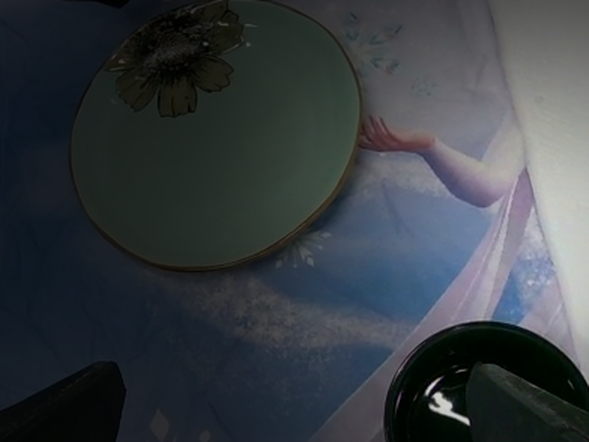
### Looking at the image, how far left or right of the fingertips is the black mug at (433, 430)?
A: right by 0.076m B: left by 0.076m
A

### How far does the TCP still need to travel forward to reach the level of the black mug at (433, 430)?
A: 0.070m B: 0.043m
A

